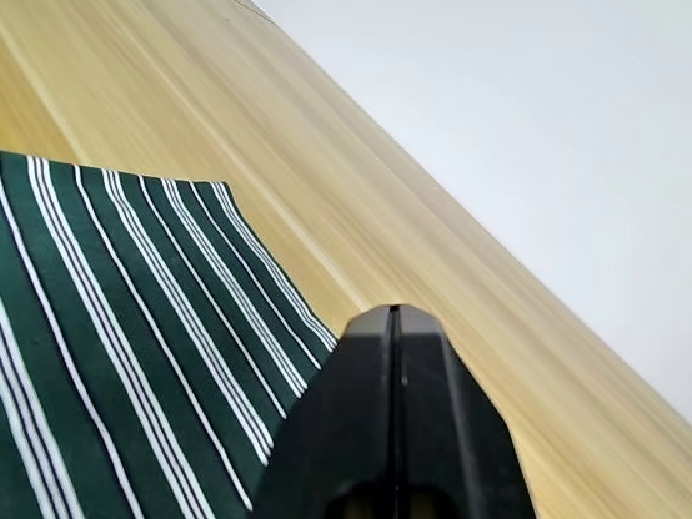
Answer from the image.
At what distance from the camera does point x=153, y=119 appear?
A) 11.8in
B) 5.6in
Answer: A
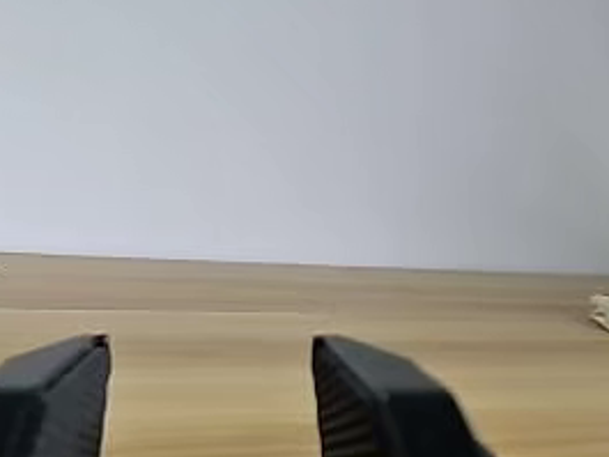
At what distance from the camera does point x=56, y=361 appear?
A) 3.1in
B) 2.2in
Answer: A
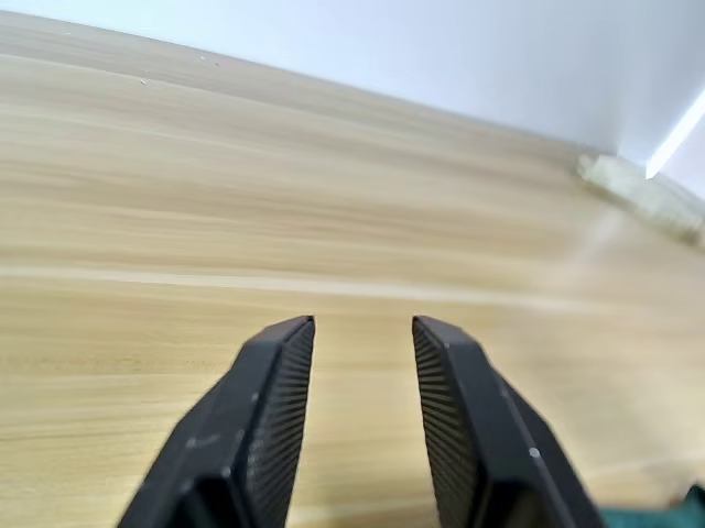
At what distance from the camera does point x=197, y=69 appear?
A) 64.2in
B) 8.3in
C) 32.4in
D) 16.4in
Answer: D
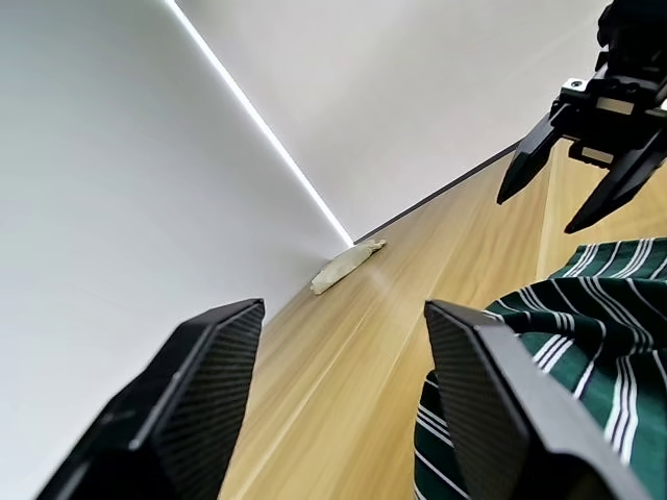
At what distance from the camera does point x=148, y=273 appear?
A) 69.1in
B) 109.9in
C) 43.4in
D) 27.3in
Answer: D
